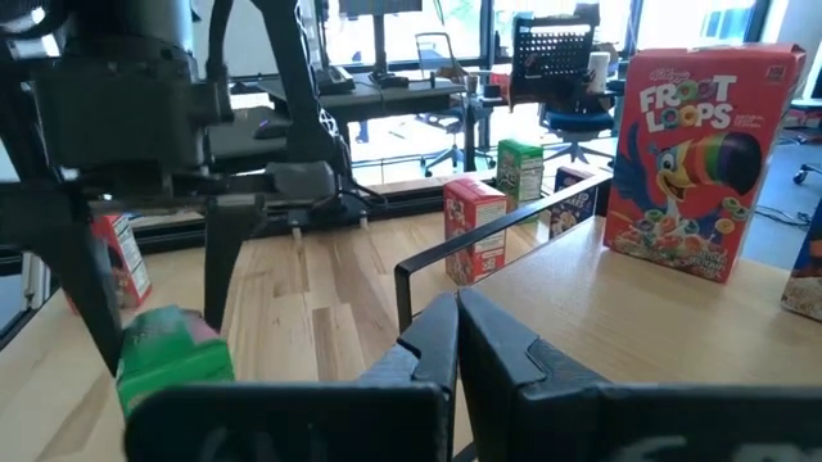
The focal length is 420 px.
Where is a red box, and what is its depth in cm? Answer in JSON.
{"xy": [109, 226], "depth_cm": 44.6}
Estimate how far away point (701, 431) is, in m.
0.036
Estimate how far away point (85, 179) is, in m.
0.185
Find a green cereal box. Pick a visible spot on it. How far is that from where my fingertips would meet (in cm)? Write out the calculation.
Where the fingertips would meet: at (457, 302), depth ≈ 10.9 cm
Green cereal box: at (520, 167), depth ≈ 63.4 cm
Forward = object depth - fingertip depth = 63.4 - 10.9 = 52.5 cm
Right of the fingertips ≈ 14.7 cm
Down from the fingertips ≈ -11.6 cm
Total distance = √(forward² + right² + down²) = √(52.5² + 14.7² + (-11.6)²) = 55.7 cm
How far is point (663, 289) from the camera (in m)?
0.236
